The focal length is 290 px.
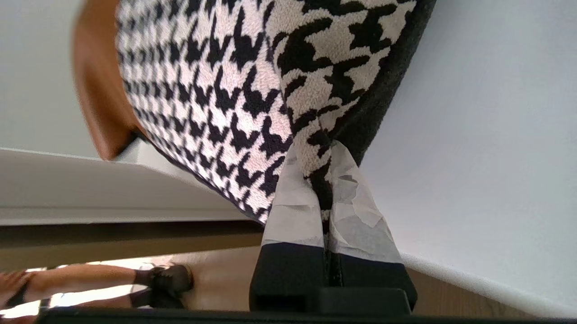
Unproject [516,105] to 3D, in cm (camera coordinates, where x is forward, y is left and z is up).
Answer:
(14.9, -11.5, 2.9)

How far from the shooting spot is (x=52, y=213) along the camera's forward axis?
1.510 ft

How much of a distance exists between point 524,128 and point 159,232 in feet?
2.536

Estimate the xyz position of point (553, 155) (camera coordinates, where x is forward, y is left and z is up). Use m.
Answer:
(0.141, -0.127, 0.003)

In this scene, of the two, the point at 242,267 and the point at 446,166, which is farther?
the point at 242,267

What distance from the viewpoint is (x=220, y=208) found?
67.9cm

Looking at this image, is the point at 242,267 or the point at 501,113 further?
the point at 242,267

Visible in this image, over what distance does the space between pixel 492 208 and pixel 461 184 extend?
0.77 inches

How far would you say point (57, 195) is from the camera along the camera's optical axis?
1.520 ft

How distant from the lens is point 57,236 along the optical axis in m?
0.603

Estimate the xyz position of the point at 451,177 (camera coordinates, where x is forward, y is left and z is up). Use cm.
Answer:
(17.3, -9.5, -1.0)

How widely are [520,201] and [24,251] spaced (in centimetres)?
73.0

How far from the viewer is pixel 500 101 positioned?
15.4cm

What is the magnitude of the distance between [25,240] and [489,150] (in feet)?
2.448

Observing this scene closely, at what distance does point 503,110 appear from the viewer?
0.503ft

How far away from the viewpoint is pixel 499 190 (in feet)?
0.514

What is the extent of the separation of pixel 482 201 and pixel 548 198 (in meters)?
0.028

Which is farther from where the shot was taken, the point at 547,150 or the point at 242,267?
the point at 242,267

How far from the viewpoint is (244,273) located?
1117 mm

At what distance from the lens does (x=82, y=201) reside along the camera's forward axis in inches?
19.18

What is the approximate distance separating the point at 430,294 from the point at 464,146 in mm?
610
